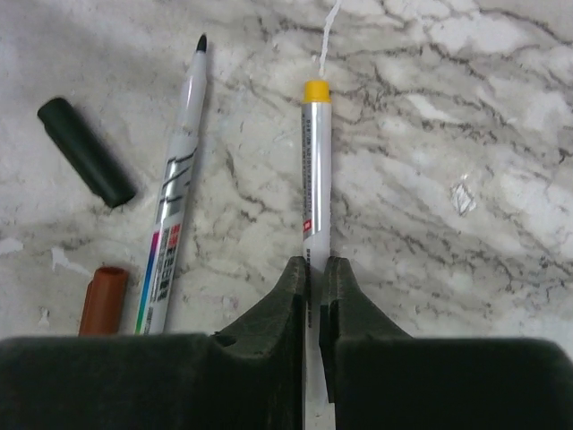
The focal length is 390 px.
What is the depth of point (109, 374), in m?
0.032
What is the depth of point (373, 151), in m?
0.148
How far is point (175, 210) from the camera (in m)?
0.142
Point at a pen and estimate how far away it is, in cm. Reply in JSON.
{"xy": [315, 105], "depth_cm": 13.8}
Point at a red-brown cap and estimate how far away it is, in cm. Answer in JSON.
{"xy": [105, 296], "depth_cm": 14.5}
